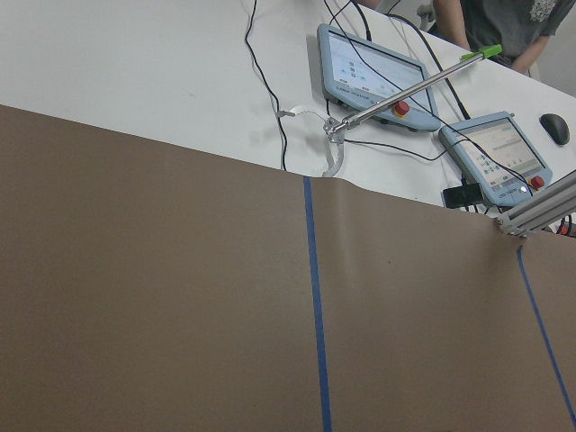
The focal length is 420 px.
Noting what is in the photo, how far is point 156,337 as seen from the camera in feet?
1.318

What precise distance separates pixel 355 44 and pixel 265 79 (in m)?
0.271

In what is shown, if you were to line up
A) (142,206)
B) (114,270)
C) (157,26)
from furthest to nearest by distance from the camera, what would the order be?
(157,26)
(142,206)
(114,270)

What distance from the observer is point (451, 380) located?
527mm

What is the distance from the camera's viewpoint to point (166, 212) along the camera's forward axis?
1.537ft

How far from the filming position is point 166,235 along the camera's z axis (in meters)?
0.455

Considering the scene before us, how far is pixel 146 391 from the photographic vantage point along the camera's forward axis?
0.376 m

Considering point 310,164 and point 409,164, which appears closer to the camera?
point 310,164

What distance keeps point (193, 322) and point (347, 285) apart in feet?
0.660

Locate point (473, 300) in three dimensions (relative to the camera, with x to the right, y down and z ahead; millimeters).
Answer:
(271, 119, 611)

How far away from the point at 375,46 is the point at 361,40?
0.129ft

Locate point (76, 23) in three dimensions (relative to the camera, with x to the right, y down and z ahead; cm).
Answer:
(-34.2, -31.3, 67.0)

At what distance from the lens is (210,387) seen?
15.81 inches

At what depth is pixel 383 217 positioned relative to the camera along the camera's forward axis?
24.13 inches

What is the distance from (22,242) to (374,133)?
0.672 metres

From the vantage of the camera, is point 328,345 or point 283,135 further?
point 283,135

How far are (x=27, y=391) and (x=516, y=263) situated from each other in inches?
27.30

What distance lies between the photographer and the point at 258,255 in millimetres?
493

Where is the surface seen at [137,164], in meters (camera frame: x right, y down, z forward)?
(-0.174, -0.062, 0.481)

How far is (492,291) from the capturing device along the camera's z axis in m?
0.638

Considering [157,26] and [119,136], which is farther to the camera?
[157,26]

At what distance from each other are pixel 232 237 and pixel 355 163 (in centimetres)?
38.9

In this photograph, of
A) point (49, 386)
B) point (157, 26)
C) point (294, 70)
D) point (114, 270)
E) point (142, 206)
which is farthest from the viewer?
point (294, 70)
